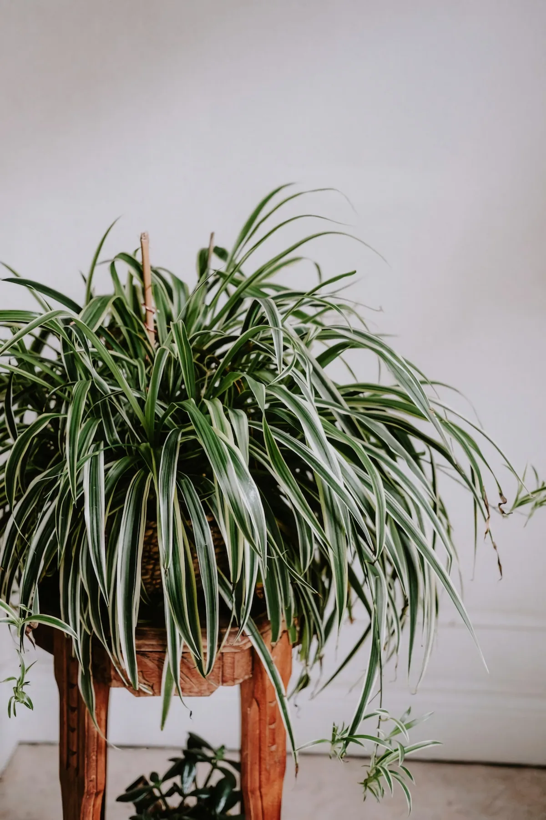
Please report the distance between the lens and the bamboo stake located at column 147, row 288.
[A] 111 millimetres [B] 235 millimetres [C] 498 millimetres [D] 1056 millimetres
[D] 1056 millimetres
